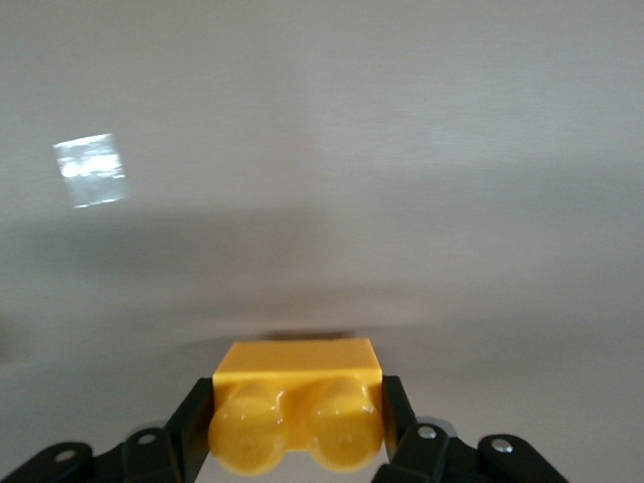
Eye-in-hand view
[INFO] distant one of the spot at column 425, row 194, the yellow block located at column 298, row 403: the spot at column 425, row 194
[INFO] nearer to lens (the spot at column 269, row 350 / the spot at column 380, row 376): the spot at column 380, row 376
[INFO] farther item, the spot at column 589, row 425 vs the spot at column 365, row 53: the spot at column 589, row 425
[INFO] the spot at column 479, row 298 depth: 19.9 centimeters
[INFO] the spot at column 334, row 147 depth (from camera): 18.4 centimeters
